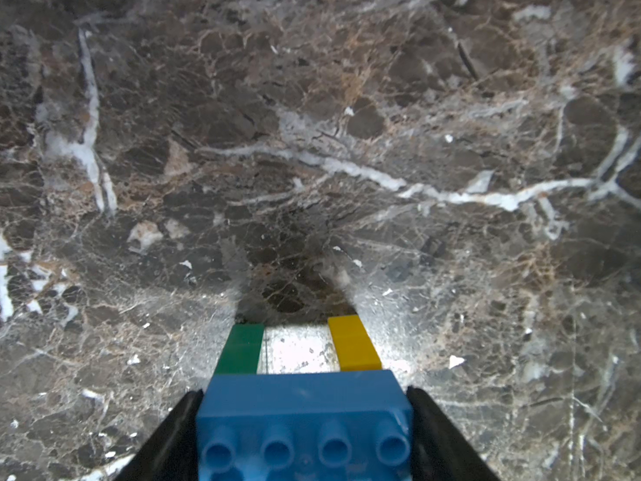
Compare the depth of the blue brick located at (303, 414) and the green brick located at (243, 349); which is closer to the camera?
blue brick
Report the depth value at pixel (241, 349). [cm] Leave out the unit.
12.0
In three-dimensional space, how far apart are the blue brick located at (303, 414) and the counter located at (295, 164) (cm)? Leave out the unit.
9.2
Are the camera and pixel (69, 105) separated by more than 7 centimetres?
Yes.
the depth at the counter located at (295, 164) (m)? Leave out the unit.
0.131
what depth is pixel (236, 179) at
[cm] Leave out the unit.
13.0
